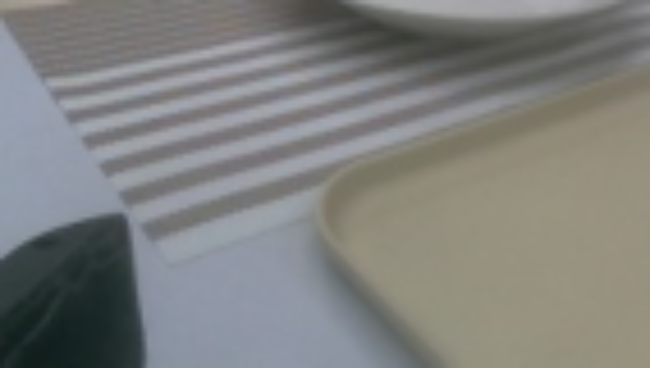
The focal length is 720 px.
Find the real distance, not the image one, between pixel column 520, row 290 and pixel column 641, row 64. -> Roughly 197mm.
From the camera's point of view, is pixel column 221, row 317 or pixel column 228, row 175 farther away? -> It's pixel column 228, row 175.
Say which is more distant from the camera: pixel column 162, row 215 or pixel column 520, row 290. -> Probably pixel column 162, row 215.
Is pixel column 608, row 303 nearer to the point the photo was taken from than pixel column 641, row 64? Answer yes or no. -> Yes.
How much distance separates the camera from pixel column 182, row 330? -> I'd say 212mm.
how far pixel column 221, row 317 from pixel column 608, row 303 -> Roughly 118mm.
